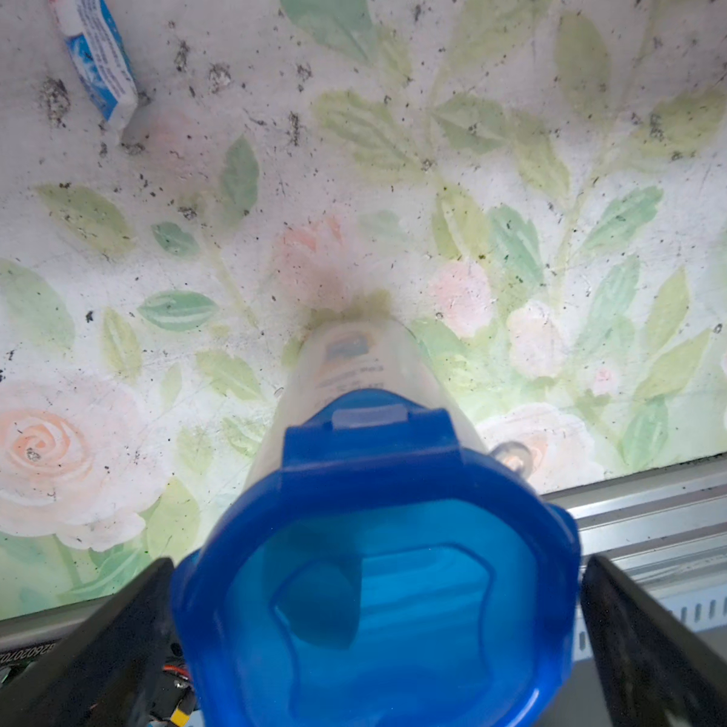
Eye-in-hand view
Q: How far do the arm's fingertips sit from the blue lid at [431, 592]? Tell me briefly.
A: 0.6 inches from the fingertips.
